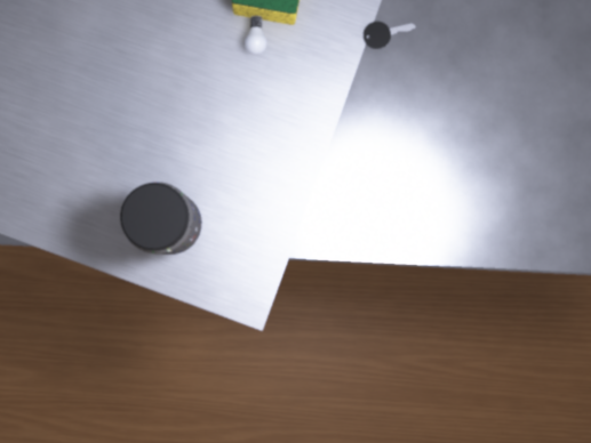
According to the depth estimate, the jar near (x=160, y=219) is 0.630 m from the camera.
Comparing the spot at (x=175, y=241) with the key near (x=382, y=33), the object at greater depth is the key near (x=382, y=33).
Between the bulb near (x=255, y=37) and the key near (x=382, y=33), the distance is 0.127 m.
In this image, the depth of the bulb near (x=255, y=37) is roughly 0.745 m.
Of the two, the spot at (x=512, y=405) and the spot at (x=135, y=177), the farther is the spot at (x=512, y=405).
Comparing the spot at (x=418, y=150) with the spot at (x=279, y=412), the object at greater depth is the spot at (x=279, y=412).
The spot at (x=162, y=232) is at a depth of 0.630 m.
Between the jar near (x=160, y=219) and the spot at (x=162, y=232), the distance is 0.011 m.
